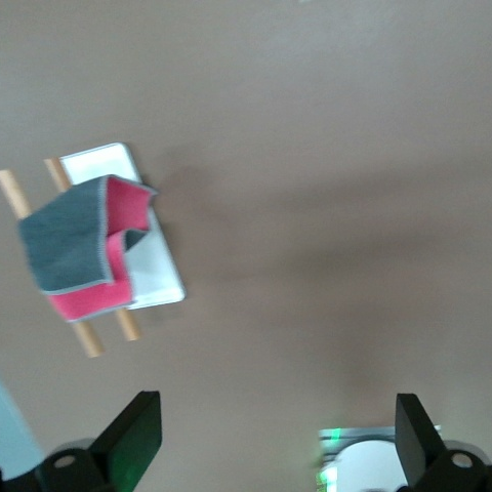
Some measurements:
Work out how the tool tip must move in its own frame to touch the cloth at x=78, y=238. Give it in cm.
Left 25.2 cm / up 5.0 cm / forward 29.6 cm.
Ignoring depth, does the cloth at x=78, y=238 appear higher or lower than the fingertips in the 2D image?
Higher.
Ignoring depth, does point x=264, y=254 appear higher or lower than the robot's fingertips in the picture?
Higher.
